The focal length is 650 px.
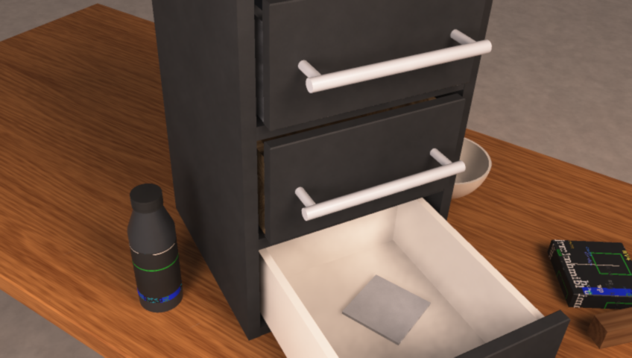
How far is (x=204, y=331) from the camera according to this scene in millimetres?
665

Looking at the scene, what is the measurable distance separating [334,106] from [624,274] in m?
0.420

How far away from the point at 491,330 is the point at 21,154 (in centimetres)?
66.3

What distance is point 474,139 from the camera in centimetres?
97.4

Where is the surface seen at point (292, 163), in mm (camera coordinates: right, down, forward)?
(-19, -13, 536)

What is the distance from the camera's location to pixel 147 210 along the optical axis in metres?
0.610

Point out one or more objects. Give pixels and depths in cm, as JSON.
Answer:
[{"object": "box", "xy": [592, 273], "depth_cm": 72.4}, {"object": "bottle", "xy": [154, 250], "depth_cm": 63.0}, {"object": "tile", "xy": [386, 309], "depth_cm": 67.3}]

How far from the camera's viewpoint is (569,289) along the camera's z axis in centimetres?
71.0

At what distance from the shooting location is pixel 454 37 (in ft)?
1.760

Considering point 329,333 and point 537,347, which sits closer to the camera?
point 537,347

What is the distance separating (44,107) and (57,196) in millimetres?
233

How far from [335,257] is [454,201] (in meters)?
0.211

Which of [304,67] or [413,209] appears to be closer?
[304,67]

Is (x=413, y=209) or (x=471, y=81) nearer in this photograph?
(x=471, y=81)

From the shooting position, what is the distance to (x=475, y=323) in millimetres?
653

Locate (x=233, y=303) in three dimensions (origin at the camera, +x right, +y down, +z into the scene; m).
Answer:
(-0.085, 0.129, 0.674)

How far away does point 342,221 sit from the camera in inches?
24.60

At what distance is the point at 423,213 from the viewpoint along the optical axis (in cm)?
68.8
